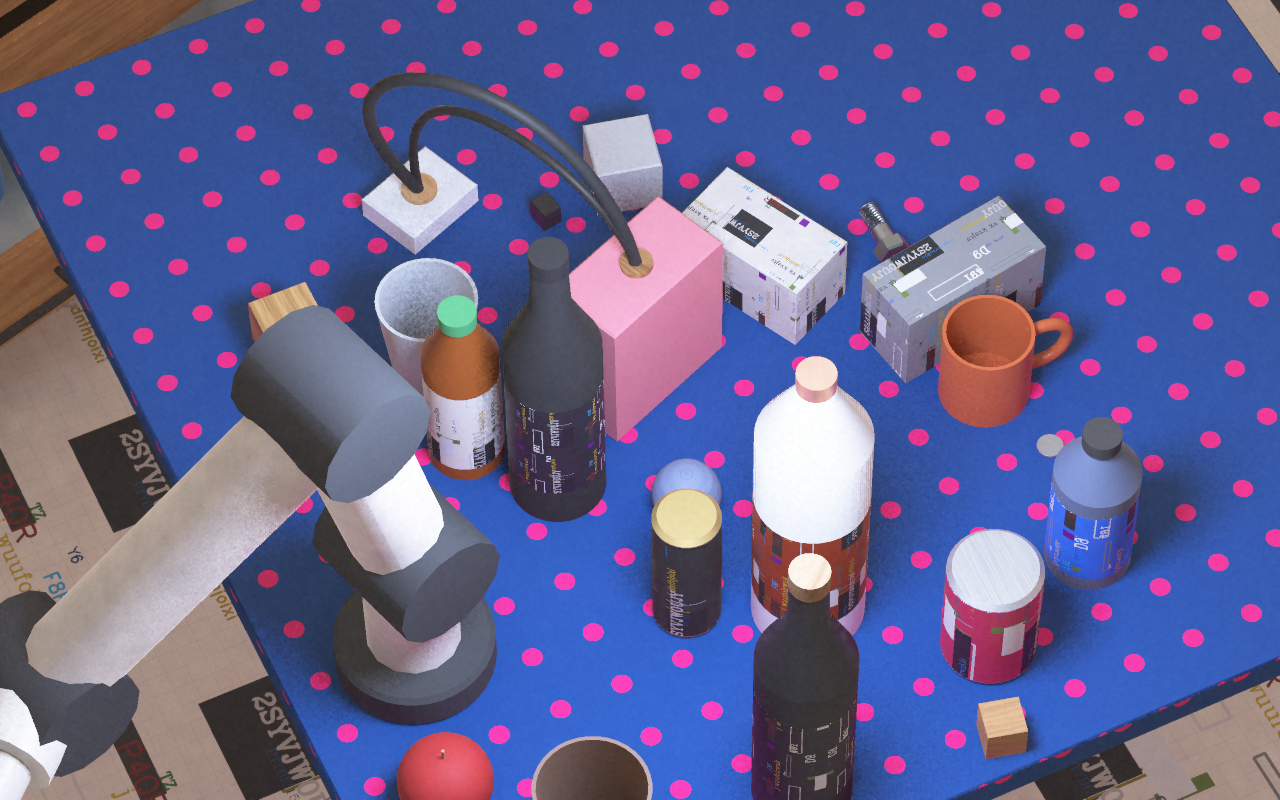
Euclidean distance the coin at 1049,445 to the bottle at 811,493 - 1 foot
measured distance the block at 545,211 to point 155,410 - 1 foot
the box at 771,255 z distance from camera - 12 feet
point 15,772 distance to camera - 11 feet
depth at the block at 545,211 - 12 feet
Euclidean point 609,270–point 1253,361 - 2 feet
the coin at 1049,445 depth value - 12 feet
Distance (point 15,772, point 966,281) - 3 feet
